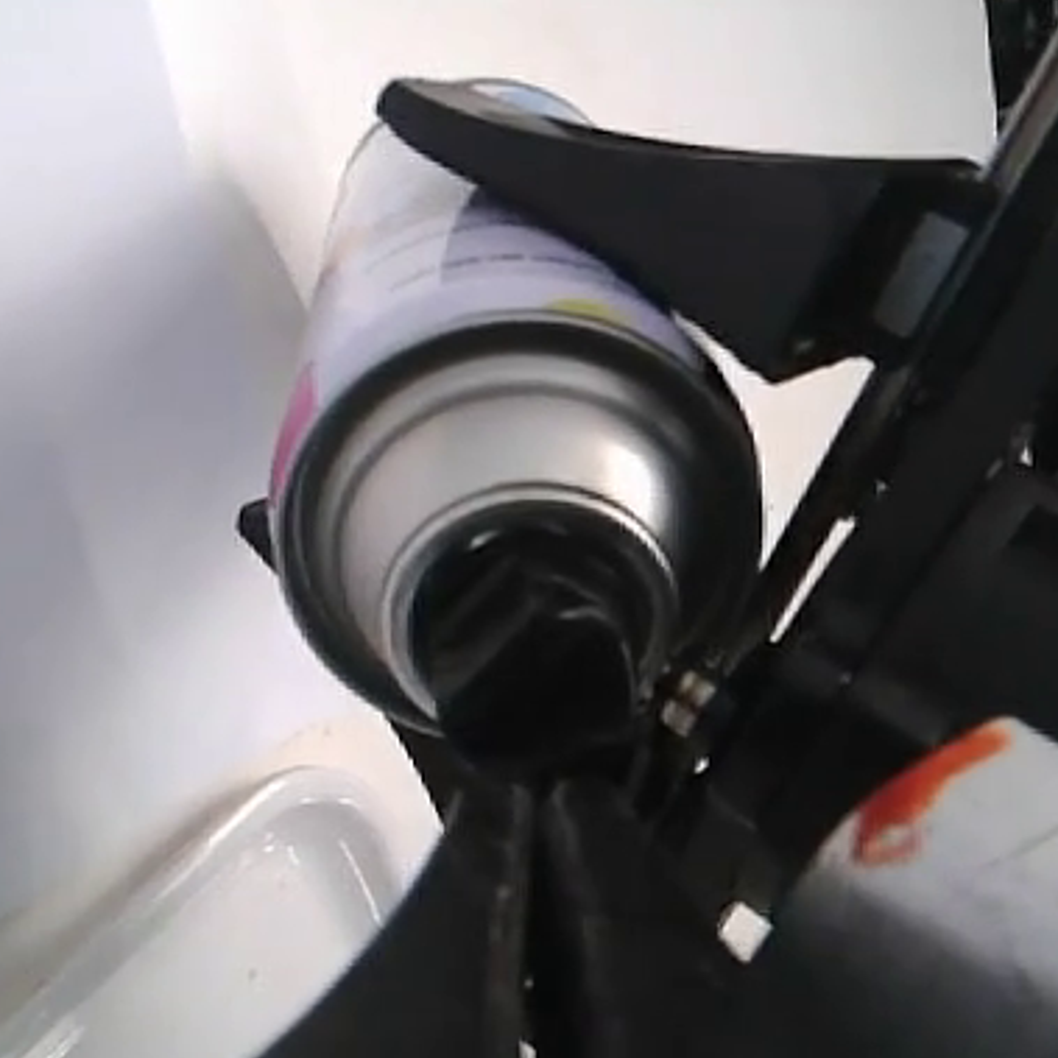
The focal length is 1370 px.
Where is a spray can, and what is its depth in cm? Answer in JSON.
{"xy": [515, 478], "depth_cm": 13.4}
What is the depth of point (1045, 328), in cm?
14.2
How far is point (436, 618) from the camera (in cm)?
13.2
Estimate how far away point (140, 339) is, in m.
0.257
